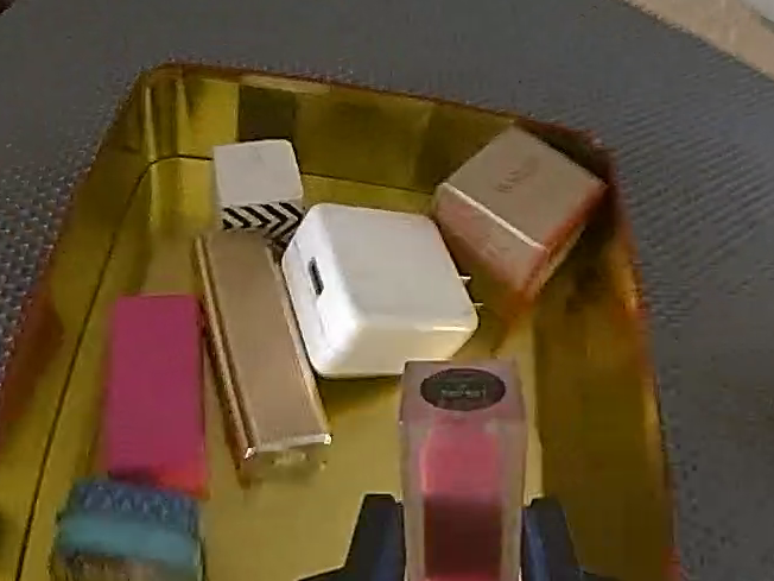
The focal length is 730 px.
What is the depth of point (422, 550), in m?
0.112
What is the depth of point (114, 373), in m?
0.214
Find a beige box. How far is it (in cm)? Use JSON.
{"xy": [521, 204], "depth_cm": 25.8}
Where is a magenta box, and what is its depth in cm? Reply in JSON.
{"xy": [157, 386], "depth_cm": 21.5}
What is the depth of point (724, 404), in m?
0.290
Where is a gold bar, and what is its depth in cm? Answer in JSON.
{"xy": [260, 351], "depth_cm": 22.9}
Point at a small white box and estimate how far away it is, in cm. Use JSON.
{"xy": [258, 181], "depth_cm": 25.4}
